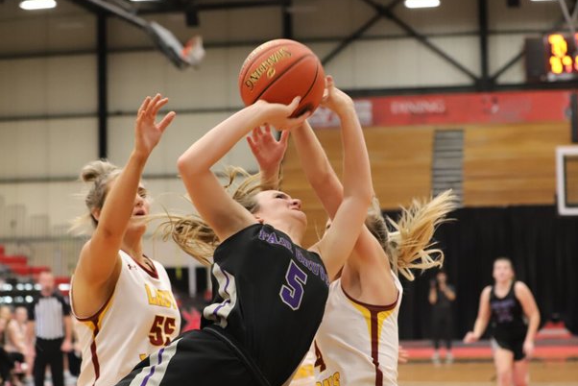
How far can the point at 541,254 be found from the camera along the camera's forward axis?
837 inches

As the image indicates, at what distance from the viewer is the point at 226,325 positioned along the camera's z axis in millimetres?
2701

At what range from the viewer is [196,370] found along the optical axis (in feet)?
8.47

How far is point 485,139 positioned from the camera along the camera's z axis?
74.6 feet

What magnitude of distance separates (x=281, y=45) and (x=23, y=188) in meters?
23.2

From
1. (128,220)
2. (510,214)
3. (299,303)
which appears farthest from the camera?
(510,214)

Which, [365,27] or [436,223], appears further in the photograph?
[365,27]

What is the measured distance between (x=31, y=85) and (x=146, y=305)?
2301 cm

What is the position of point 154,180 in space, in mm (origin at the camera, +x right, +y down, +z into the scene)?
(-3372, -323, 24637)

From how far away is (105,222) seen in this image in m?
3.29

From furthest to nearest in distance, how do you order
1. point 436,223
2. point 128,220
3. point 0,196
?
point 0,196, point 436,223, point 128,220

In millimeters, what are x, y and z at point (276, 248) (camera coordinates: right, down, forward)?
(-35, 159, 2833)

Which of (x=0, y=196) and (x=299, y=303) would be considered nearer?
(x=299, y=303)

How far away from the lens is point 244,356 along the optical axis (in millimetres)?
2647

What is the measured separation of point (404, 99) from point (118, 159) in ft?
24.0

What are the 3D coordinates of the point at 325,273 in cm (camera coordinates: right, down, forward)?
(11, 24, 297)

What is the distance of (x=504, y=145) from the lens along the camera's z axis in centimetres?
2249

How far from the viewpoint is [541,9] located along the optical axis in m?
23.6

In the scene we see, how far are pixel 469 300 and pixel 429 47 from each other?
6288mm

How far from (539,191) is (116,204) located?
1938 cm

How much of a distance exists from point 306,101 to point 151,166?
2163 cm

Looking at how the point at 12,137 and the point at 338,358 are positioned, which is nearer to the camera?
the point at 338,358

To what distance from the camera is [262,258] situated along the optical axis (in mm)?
2791
